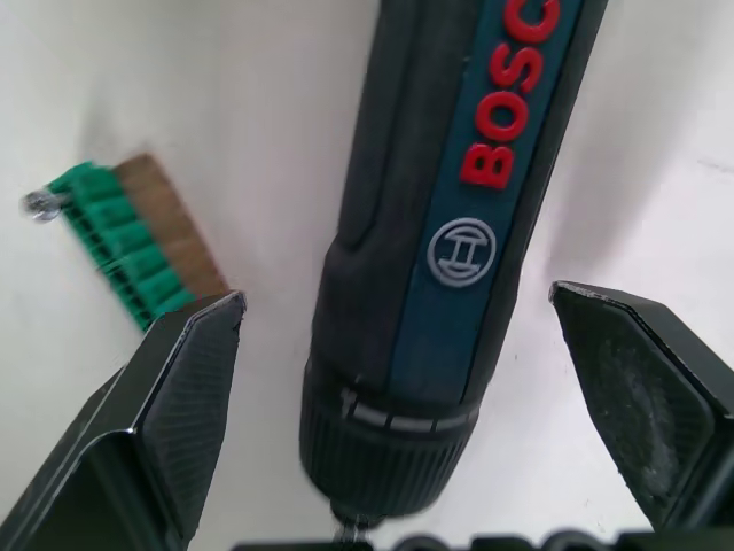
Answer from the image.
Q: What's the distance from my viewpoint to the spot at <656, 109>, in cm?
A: 9.3cm.
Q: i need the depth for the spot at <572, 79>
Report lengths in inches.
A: 2.9in.
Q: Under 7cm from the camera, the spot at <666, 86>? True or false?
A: False.
